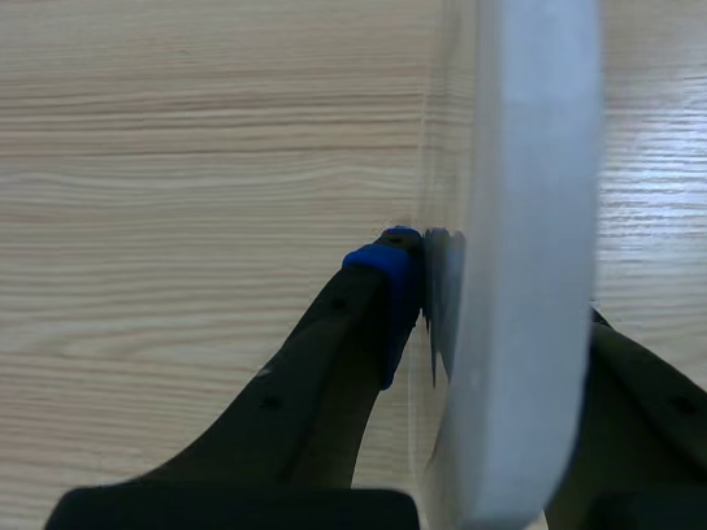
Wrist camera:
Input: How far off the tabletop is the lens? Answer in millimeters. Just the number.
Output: 184
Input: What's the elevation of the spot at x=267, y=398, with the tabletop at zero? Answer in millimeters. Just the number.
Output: 96
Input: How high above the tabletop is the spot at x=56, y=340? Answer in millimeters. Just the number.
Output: 0
